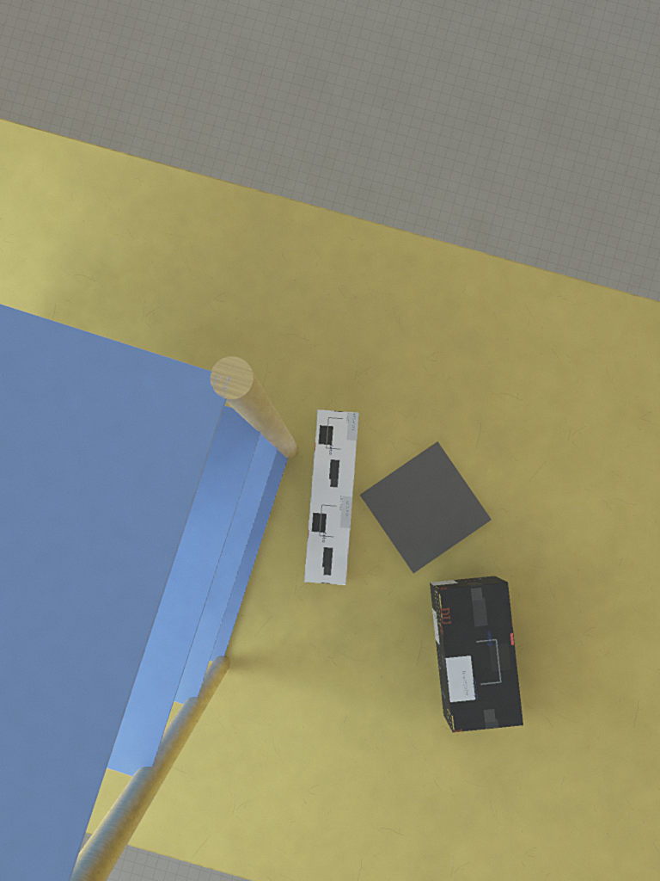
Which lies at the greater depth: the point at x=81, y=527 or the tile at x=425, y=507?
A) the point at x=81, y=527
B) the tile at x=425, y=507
B) the tile at x=425, y=507
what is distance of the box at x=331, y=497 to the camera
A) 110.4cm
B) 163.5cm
A) 110.4cm
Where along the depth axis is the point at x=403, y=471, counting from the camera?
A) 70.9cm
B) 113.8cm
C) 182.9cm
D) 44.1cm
B) 113.8cm
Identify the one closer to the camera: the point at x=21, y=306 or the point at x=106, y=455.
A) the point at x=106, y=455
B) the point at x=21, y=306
A) the point at x=106, y=455
